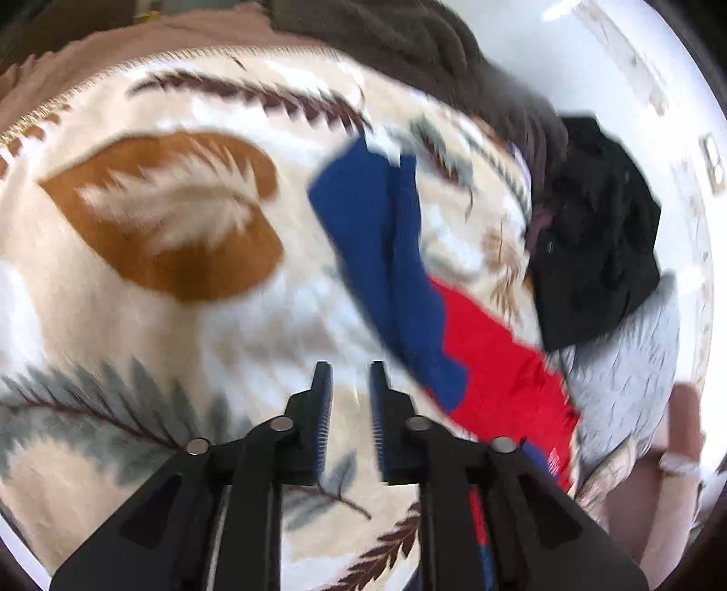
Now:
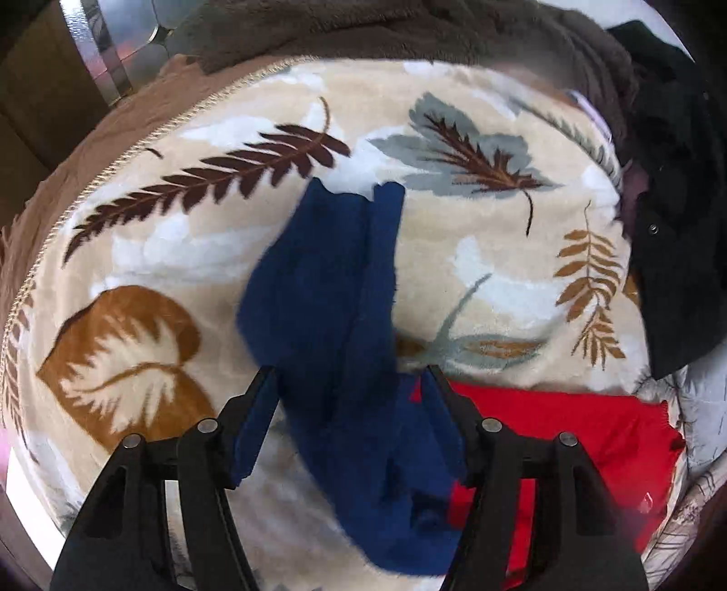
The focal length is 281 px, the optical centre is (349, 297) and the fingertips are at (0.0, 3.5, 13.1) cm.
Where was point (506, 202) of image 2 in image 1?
[458, 195]
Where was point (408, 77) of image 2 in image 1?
[412, 99]
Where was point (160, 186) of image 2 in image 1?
[241, 83]
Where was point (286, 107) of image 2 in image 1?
[336, 81]
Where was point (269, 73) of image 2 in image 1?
[325, 53]
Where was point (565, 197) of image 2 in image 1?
[491, 208]
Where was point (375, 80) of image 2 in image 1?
[393, 92]
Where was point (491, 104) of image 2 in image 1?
[458, 137]
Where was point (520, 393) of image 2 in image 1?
[467, 296]
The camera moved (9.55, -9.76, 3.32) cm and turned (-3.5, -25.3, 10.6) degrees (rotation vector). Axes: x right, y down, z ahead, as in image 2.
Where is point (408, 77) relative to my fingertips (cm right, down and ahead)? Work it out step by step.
Match in image 1: (412, 99)
Lens distortion: large, but it has little effect on this depth
With the camera's turn undone = (412, 99) rotated by (3.5, 25.3, -10.6) degrees = (520, 4)
Shift in x = 520 - 408 = 112 px
Pixels from centre = 520 - 349 = 171 px
Depth = (focal length × move right - pixels from centre × move ahead) / shift = (281 × 9.55 - 171 × 3.32) / 112 = (2683.55 - 567.72) / 112 = 2115.83 / 112 = 18.9 cm
Right of the camera ≈ 5.2 cm
Down from the camera ≈ -19.7 cm
Offset = (right, down, depth) - fingertips = (5.2, -19.7, 18.9) - (0.0, 3.5, 13.1) = (5.2, -23.2, 5.8) cm
Between the fingers? no
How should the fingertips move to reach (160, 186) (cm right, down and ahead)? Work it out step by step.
Match in image 1: (241, 83)
Lens distortion: large, but it has little effect on this depth
With the camera's turn undone = (241, 83) rotated by (3.5, 25.3, -10.6) degrees = (331, 88)
Shift in x = 331 - 160 = 171 px
Pixels from centre = 331 - 349 = -18 px
Depth = (focal length × move right - pixels from centre × move ahead) / shift = (281 × 9.55 - (-18) × 3.32) / 171 = (2683.55 - (-59.76)) / 171 = 2743.31 / 171 = 16.0 cm
Right of the camera ≈ -13.9 cm
Down from the camera ≈ -8.2 cm
Offset = (right, down, depth) - fingertips = (-13.9, -8.2, 16.0) - (0.0, 3.5, 13.1) = (-13.9, -11.7, 2.9) cm
Between the fingers? no
